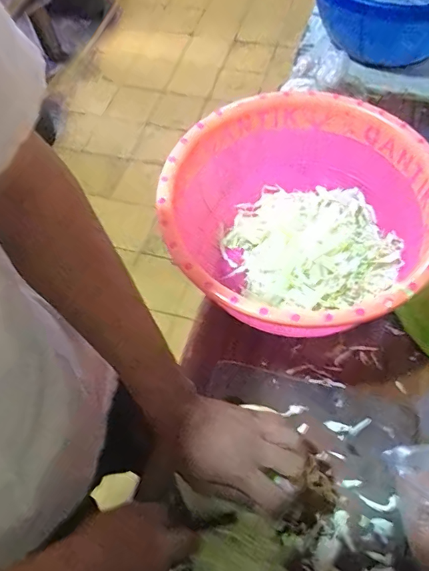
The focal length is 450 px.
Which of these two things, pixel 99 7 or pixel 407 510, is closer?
pixel 407 510

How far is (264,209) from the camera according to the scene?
655 millimetres

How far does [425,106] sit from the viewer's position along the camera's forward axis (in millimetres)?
745

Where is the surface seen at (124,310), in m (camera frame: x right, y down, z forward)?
(-0.077, 0.022, 0.396)

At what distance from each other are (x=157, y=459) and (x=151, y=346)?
0.516 ft

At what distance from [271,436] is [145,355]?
0.14m

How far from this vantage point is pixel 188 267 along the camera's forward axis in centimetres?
46.5

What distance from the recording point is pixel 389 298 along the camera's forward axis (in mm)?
428

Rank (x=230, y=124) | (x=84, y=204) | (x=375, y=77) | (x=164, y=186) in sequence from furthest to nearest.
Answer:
(x=375, y=77) → (x=230, y=124) → (x=164, y=186) → (x=84, y=204)

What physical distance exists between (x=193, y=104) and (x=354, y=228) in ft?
4.78

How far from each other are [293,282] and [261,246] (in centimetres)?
7.2

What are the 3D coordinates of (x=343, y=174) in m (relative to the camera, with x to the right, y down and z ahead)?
(0.177, -0.150, 0.621)

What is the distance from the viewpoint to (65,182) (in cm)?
36.1

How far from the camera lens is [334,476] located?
479mm

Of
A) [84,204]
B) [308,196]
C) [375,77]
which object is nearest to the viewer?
[84,204]

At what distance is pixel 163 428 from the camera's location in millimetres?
498

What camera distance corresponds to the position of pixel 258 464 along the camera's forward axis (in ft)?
1.28

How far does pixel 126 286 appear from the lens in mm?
397

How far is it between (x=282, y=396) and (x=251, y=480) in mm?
161

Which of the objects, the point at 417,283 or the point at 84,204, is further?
the point at 417,283

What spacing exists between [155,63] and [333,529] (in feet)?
6.61

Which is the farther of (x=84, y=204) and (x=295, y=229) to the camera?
(x=295, y=229)

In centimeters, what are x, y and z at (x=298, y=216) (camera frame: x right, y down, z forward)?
(11.5, -9.3, 61.8)
